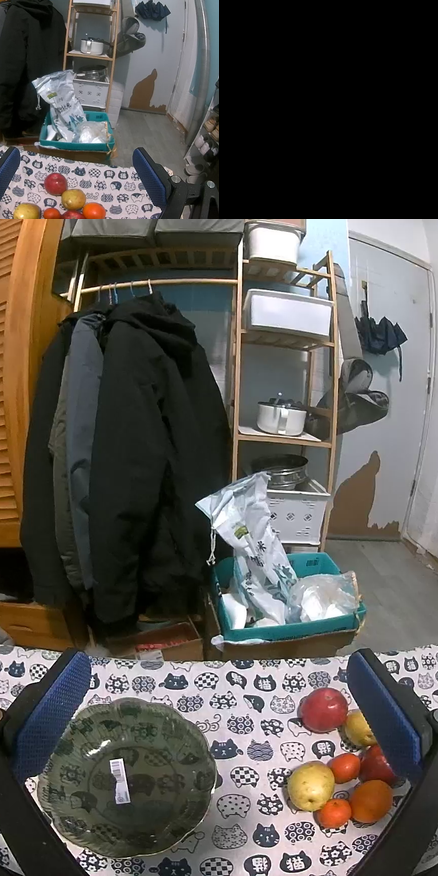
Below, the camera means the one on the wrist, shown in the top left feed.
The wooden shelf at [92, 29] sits 98 cm from the camera.
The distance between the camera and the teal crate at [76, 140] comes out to 66 cm.
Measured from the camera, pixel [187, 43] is 147 cm away.
